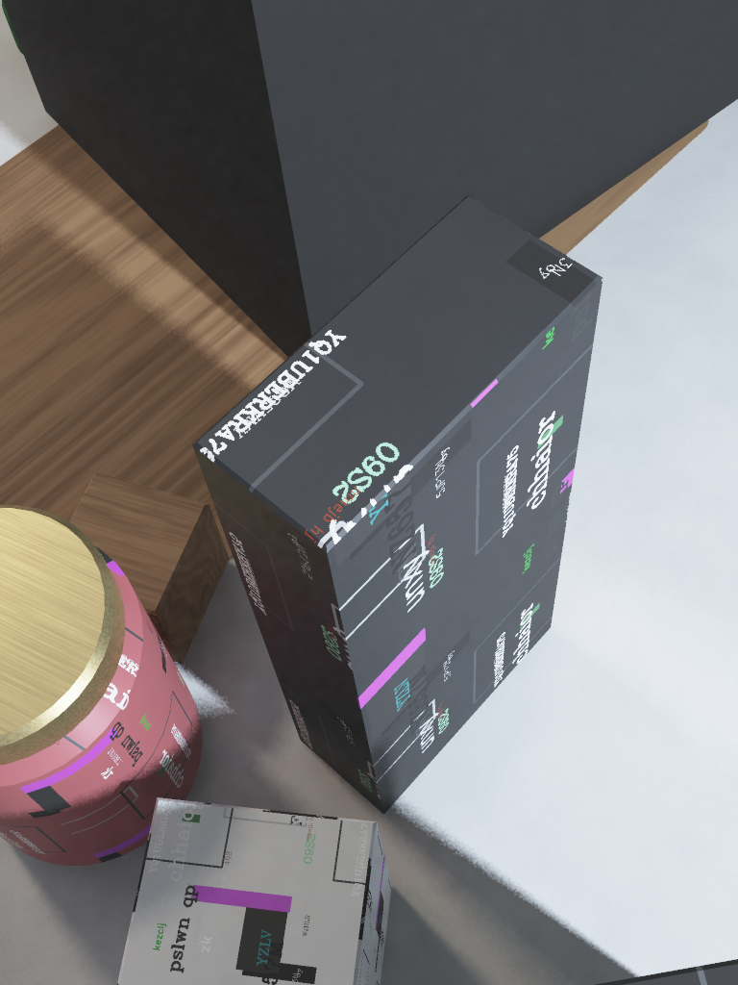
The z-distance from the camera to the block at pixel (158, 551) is 38.3 cm.
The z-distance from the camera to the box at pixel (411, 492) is 23.8 cm.
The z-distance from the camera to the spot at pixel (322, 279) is 41.0 cm.
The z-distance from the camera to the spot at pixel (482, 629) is 34.0 cm.
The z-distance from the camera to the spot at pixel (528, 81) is 41.0 cm.
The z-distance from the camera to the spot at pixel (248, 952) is 29.2 cm.
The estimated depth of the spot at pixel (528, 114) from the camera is 42.3 cm.
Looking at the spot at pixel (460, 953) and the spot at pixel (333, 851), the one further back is the spot at pixel (460, 953).
